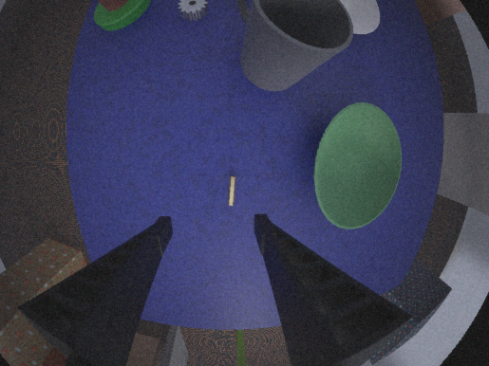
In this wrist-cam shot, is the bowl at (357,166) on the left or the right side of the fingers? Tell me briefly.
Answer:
Compared with the jaws, the bowl at (357,166) is off to the right.
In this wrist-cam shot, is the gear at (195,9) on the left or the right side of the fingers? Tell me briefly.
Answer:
Compared with the jaws, the gear at (195,9) is off to the left.
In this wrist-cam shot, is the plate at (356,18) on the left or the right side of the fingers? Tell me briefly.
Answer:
Compared with the jaws, the plate at (356,18) is off to the right.
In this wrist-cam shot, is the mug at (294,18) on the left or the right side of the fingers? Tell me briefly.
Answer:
Compared with the jaws, the mug at (294,18) is off to the right.
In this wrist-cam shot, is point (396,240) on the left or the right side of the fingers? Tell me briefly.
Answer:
Compared with the jaws, point (396,240) is off to the right.
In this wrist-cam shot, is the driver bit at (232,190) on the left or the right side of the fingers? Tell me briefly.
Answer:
Compared with the jaws, the driver bit at (232,190) is off to the right.
